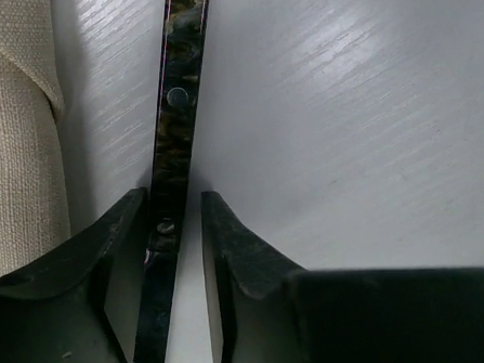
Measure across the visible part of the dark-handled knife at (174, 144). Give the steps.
True size ≈ 1.2 cm
Edge pixels: (154, 143), (192, 146)
Size in the image = √((192 - 154)² + (146 - 143)²) = 38 px
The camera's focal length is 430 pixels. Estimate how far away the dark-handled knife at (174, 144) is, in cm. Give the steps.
Depth = focal length × true size / size in the image = 430 × 1.2 / 38 = 13.6 cm
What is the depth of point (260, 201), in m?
0.150
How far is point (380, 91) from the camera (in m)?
0.133
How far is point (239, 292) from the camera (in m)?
0.062
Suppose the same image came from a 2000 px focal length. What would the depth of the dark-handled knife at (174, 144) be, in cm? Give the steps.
Depth = focal length × true size / size in the image = 2000 × 1.2 / 38 = 63.2 cm
